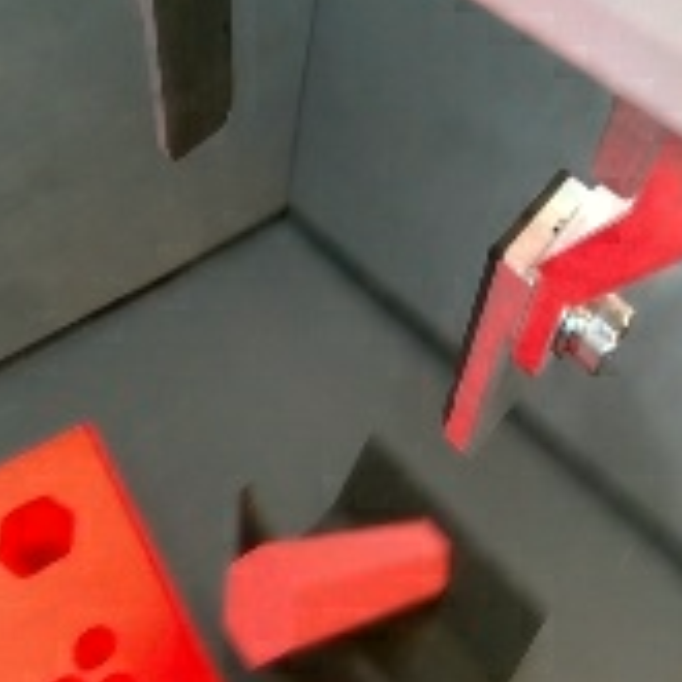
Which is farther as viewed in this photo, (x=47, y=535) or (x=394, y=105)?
(x=394, y=105)

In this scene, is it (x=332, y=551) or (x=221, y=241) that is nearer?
(x=332, y=551)

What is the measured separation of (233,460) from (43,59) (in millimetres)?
257

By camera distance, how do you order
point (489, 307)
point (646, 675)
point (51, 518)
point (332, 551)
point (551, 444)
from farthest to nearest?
point (551, 444)
point (646, 675)
point (51, 518)
point (332, 551)
point (489, 307)

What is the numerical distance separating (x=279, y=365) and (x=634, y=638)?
0.254m

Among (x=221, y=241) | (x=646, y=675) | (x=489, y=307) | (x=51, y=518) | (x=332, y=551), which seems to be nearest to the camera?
(x=489, y=307)

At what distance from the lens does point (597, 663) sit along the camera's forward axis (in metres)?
0.360

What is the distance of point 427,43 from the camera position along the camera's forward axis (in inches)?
21.52

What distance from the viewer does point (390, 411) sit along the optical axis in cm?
45.3

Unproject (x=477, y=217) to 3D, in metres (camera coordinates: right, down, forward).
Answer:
(0.101, -0.069, 0.501)

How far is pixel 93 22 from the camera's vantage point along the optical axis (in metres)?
0.473

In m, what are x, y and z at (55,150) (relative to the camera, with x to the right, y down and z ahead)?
(-0.204, -0.102, 0.449)

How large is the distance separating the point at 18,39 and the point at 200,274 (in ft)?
0.592

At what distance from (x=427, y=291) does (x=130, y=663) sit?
0.315 meters

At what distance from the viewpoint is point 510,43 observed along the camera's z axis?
0.517m

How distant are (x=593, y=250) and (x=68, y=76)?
450 mm

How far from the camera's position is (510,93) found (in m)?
0.510

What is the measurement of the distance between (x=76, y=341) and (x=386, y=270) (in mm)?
240

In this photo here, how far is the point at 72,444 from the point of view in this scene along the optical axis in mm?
330

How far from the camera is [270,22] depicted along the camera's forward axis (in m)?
0.572

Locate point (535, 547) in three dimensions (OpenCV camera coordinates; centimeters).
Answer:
(11.7, 9.5, 40.1)

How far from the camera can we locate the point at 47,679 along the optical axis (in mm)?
254

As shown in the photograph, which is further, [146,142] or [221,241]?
[221,241]
